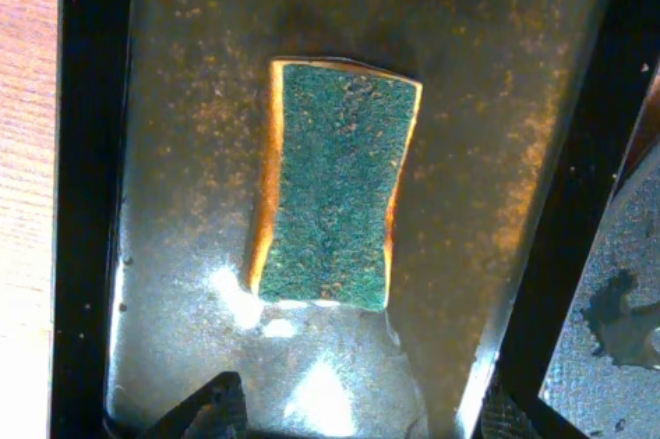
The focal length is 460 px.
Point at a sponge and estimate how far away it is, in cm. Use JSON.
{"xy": [343, 103], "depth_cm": 15.4}
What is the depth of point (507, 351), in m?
0.213
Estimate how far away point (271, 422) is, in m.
0.215
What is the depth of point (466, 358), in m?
0.218
